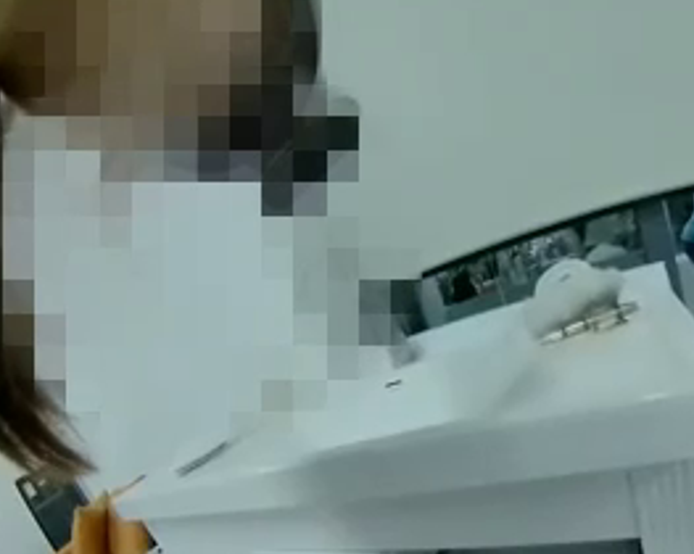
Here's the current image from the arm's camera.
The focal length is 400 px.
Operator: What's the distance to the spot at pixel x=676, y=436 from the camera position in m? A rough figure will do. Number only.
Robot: 0.16
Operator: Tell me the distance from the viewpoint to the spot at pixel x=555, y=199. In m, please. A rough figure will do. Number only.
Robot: 0.80
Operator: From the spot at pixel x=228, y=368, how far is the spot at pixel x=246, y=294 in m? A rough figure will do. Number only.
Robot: 0.26
